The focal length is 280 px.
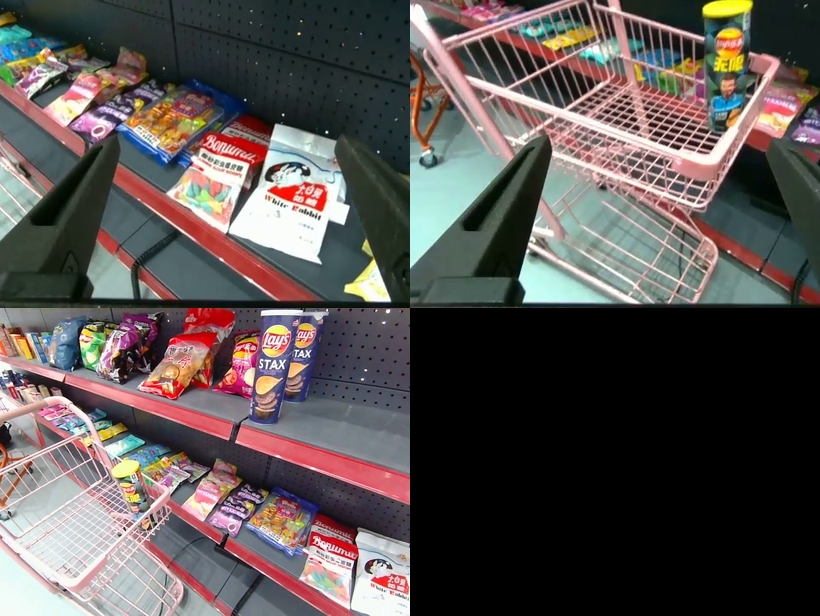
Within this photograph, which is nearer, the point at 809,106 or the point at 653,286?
the point at 809,106

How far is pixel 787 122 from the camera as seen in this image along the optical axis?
2.011 ft

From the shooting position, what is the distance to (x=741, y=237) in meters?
0.84

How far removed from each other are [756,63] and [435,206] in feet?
4.32

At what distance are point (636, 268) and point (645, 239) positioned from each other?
0.332ft

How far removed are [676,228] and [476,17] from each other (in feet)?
4.28

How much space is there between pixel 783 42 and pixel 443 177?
1.45 metres

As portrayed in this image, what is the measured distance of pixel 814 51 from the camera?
702 millimetres

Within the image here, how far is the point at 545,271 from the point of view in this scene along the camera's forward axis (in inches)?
36.72

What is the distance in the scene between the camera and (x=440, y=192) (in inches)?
50.39

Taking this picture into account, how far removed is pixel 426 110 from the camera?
1.72 m

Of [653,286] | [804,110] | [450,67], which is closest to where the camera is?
[450,67]

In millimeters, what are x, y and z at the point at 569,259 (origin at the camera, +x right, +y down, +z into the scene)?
(-152, 357, 946)

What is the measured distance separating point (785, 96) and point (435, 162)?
4.908 ft

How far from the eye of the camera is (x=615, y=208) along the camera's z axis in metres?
1.05

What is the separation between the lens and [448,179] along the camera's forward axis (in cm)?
132.5

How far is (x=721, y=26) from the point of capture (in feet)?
1.24

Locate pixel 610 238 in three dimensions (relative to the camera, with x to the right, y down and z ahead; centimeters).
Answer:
(-1.4, 29.8, 97.7)

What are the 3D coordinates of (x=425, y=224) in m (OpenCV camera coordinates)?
(-0.755, 0.284, 1.174)

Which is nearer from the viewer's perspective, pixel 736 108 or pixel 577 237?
pixel 736 108

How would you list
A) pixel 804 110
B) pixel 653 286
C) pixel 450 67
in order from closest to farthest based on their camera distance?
pixel 450 67 → pixel 804 110 → pixel 653 286

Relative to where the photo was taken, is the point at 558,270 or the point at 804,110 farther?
the point at 558,270

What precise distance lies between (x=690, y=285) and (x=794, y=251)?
13.17 inches
